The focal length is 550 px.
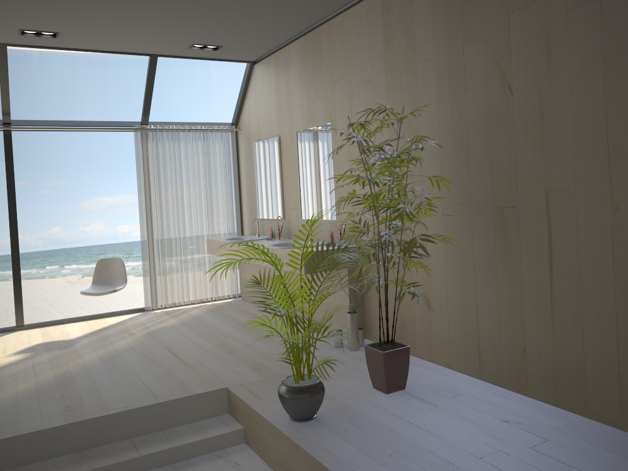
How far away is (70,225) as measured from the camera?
15332mm

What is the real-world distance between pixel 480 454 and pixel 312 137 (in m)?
3.29

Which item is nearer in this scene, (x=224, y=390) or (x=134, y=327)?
(x=224, y=390)

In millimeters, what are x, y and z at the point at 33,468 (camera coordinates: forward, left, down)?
(3070, 1518, 1256)

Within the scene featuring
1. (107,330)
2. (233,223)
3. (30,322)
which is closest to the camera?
(107,330)

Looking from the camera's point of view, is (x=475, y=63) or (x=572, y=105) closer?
(x=572, y=105)

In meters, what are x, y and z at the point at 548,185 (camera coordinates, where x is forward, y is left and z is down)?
(2.95, -1.26, -0.27)

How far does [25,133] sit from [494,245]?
1467 centimetres

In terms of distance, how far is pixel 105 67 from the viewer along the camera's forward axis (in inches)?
607

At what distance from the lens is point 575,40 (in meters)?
2.72

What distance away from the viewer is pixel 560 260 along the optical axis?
9.63ft

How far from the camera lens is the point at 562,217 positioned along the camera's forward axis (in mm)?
2901

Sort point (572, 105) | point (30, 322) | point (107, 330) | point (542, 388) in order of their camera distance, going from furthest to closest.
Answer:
point (30, 322)
point (107, 330)
point (542, 388)
point (572, 105)

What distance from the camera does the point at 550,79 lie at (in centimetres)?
287

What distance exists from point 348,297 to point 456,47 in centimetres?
213

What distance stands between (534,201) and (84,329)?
177 inches

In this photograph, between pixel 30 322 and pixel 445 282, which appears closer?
pixel 445 282

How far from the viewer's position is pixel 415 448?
8.76ft

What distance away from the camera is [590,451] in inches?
100

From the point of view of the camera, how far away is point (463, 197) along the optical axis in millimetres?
3509

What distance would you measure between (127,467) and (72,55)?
48.2 ft

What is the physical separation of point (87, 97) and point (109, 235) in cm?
393

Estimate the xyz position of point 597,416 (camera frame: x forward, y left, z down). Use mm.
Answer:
(2846, -1428, 911)
